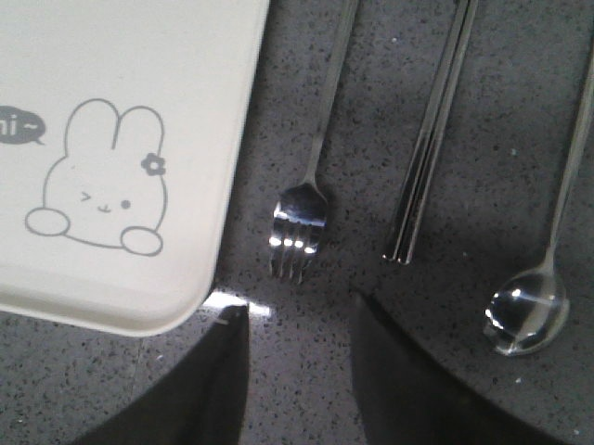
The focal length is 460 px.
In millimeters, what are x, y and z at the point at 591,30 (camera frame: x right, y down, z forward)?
(148, -90, 228)

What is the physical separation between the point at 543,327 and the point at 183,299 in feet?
0.576

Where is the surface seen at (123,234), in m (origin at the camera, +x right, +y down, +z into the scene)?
(-0.084, 0.011, 0.226)

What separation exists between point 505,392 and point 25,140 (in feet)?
0.872

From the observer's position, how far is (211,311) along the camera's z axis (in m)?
0.227

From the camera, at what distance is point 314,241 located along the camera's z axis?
0.225m

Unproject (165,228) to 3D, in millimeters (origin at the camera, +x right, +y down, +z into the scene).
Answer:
(-63, 8, 226)

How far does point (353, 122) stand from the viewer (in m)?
0.227

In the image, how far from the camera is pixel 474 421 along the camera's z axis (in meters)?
0.065

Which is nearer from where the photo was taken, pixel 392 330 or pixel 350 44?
pixel 392 330

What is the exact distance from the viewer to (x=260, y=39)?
21.9 cm

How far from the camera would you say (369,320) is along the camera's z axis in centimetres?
10.0

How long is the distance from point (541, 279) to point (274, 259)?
0.430 ft

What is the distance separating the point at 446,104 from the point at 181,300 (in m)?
0.162

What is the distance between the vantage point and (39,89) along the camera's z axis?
0.744ft

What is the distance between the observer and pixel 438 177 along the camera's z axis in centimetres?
22.7

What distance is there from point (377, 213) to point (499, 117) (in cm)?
7.7

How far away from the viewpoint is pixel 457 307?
0.226 metres

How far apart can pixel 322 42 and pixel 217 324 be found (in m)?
0.170

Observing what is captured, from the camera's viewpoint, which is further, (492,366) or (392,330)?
(492,366)

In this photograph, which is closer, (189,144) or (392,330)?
(392,330)
